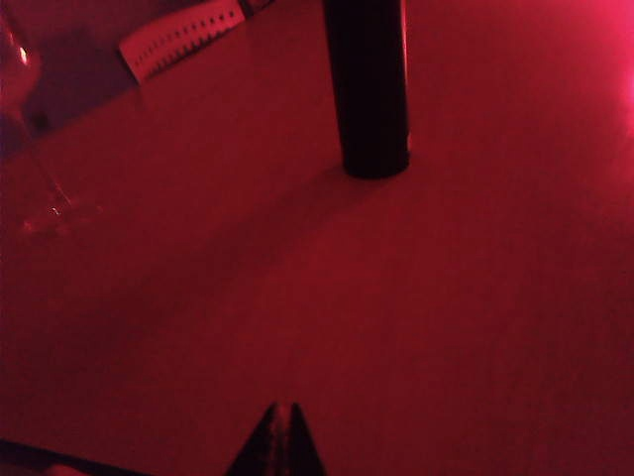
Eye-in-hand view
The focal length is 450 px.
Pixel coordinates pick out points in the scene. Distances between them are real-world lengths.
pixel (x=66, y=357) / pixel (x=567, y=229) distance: 0.336 m
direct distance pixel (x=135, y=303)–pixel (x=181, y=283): 0.034 m
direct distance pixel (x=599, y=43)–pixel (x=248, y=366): 0.581 m
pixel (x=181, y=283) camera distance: 0.332 m
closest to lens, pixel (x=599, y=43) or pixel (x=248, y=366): pixel (x=248, y=366)
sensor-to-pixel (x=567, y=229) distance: 0.297 m
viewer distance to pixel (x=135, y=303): 0.323 m
